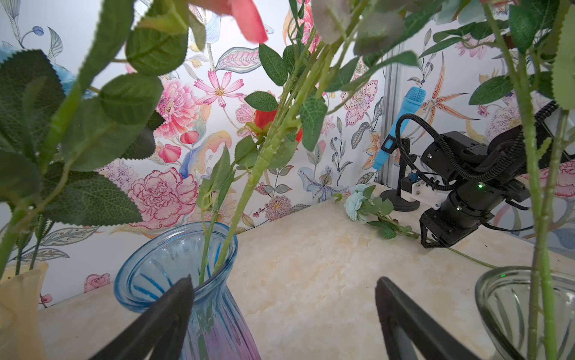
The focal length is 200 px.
From the fingertips, the distance to the blue vase comes to 16 cm.
